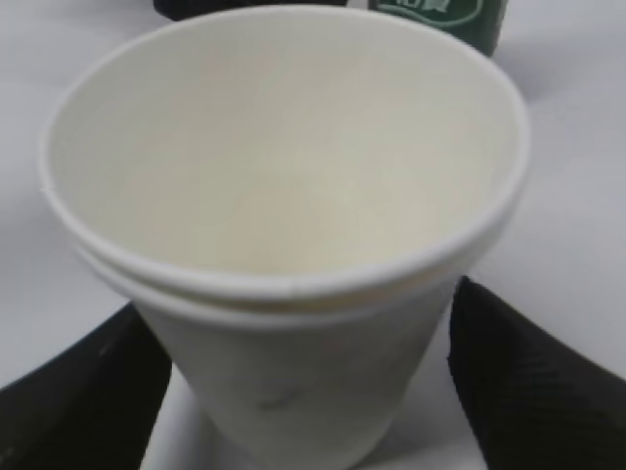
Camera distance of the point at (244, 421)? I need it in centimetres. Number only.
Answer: 9.6
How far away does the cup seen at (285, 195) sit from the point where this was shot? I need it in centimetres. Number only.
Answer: 13.0
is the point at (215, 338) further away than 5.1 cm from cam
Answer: yep
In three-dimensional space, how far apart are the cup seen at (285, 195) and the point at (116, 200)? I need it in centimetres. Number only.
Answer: 4.7
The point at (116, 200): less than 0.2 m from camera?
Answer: yep
